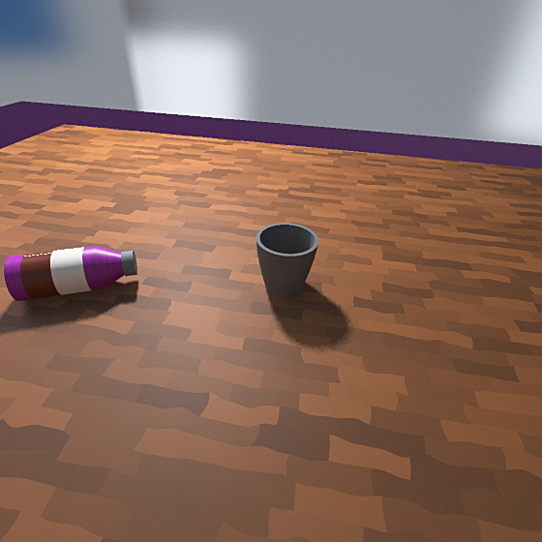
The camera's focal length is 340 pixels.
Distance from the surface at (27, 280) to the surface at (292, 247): 29.8 centimetres
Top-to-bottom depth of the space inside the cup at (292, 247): 6.2 centimetres
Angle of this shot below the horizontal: 37 deg
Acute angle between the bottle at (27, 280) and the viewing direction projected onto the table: 71 deg
